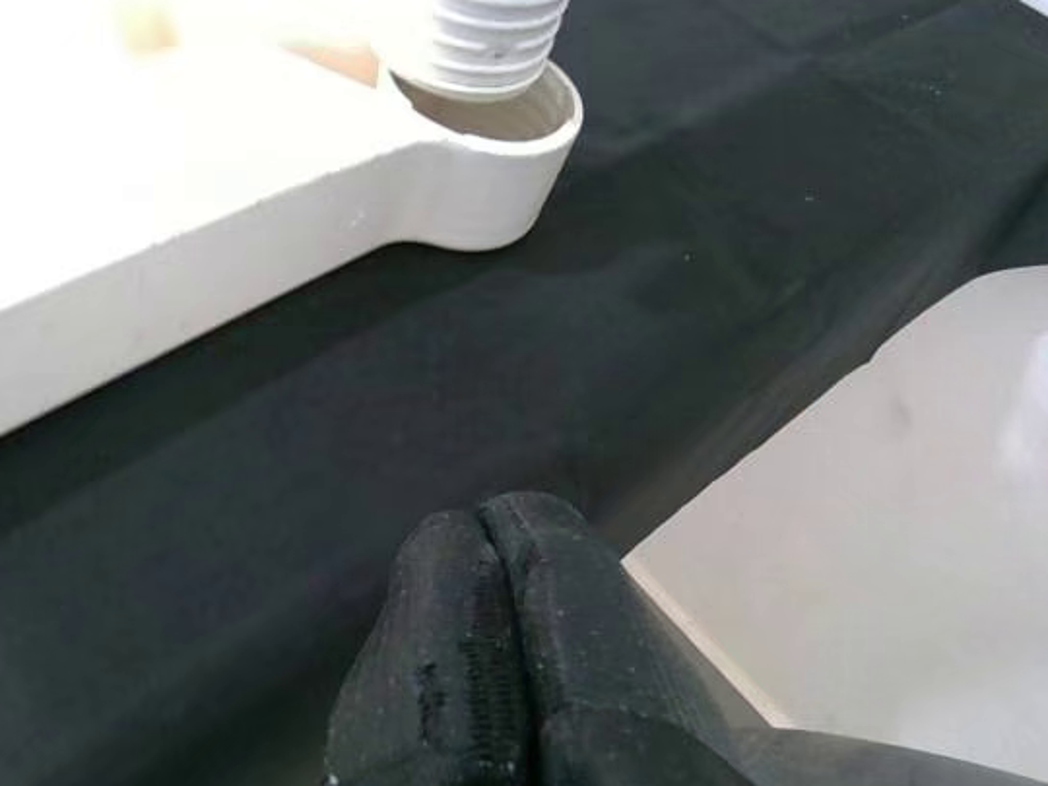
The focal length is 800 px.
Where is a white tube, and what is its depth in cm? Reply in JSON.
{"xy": [460, 41], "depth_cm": 19.8}
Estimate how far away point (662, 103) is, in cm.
30.0
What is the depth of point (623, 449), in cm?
21.6
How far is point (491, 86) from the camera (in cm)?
21.1
